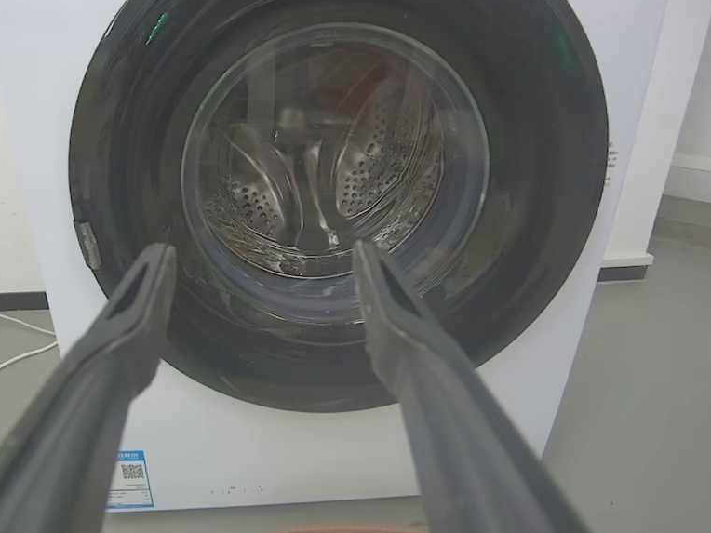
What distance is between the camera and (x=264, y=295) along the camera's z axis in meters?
0.53

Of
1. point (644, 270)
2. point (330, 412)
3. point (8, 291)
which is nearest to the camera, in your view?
point (330, 412)

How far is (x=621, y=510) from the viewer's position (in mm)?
748

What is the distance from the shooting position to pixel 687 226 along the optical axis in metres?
1.69

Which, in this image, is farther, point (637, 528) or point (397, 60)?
point (637, 528)

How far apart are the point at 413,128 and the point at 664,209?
1.57 metres

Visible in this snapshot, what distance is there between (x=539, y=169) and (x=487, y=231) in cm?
7.8

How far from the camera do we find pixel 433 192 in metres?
0.53

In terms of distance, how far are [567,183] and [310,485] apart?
1.633ft

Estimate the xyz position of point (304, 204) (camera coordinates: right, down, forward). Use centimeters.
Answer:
(-5.9, -7.1, 51.5)

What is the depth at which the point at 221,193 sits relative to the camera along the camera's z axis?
470 millimetres

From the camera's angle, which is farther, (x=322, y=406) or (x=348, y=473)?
(x=348, y=473)

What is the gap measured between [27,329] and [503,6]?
1.16 metres

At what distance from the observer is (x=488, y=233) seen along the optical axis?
19.57 inches

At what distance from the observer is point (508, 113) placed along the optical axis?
17.18 inches

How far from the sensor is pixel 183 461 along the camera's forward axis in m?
0.58

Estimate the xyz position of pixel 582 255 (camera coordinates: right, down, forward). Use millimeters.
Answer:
(245, -14, 547)

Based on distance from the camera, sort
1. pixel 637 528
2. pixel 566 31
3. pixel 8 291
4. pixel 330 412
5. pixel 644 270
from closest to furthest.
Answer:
pixel 566 31
pixel 330 412
pixel 637 528
pixel 8 291
pixel 644 270

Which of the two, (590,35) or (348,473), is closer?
(590,35)

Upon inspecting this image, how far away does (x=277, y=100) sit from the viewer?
17.21 inches

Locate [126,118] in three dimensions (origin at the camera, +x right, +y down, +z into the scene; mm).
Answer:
(-198, -128, 359)

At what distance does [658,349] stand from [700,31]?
2.398 feet

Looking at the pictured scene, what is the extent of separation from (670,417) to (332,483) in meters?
0.66
